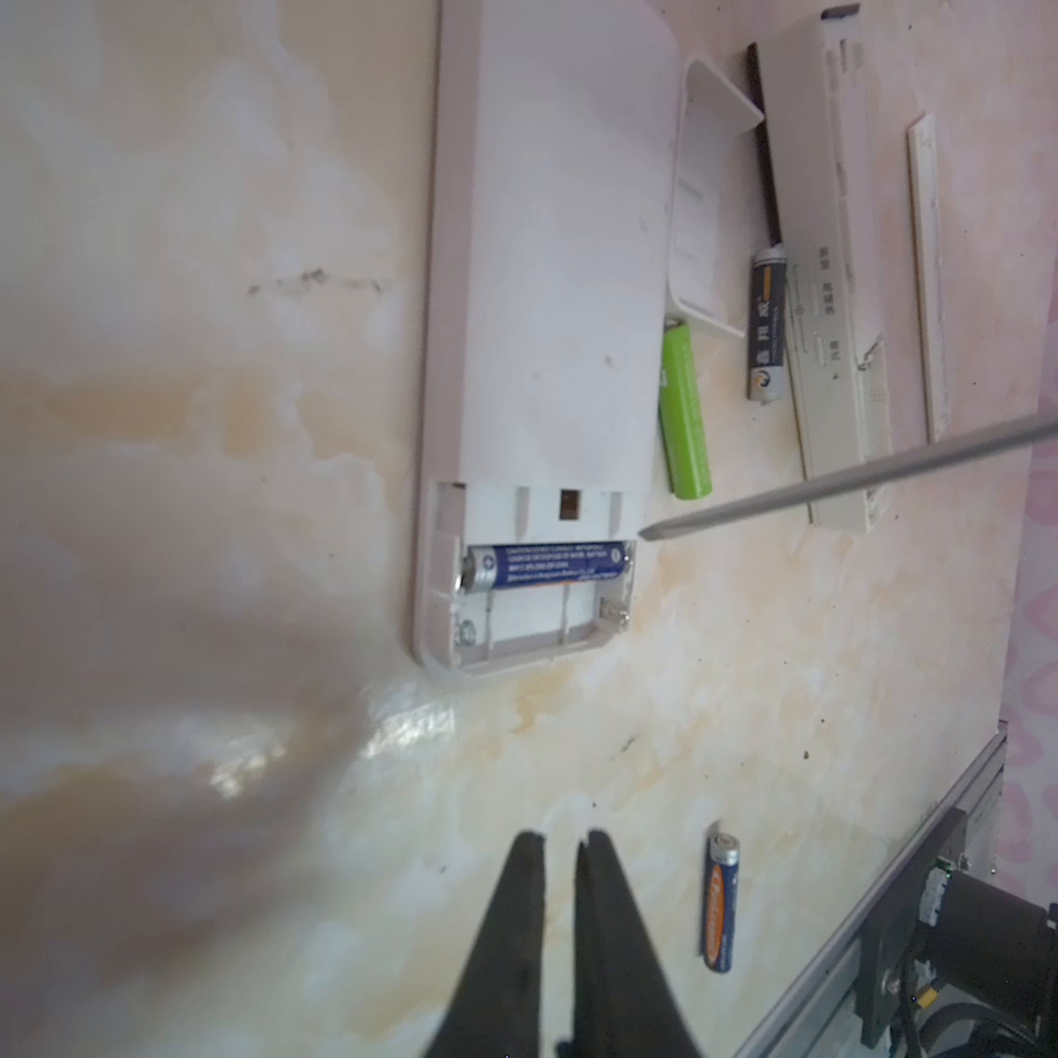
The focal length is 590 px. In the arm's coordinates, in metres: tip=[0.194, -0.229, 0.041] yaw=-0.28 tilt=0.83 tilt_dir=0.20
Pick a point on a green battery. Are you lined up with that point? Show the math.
Green battery: at (678, 394)
Going straight down, the gripper lands at: (429, 783)
Gap right in the picture ≈ 0.071 m
Gap up in the picture ≈ 0.076 m
Picture right, in the arm's axes = (cos(yaw), sin(yaw)) = (cos(-0.28), sin(-0.28)) = (0.961, -0.276)
Picture up, in the arm's axes = (-sin(yaw), cos(yaw)) = (0.276, 0.961)
Move = gap right × picture right + gap up × picture up = 0.071 × (0.961, -0.276) + 0.076 × (0.276, 0.961) = (0.089, 0.053) m
New position = tip + move = (0.194, -0.229) + (0.089, 0.053) = (0.283, -0.176) m
Distance to move = √(0.089² + 0.053²) = 0.104 m
Lined up (within 0.02 m)? 0.104 ≥ 0.02, so no
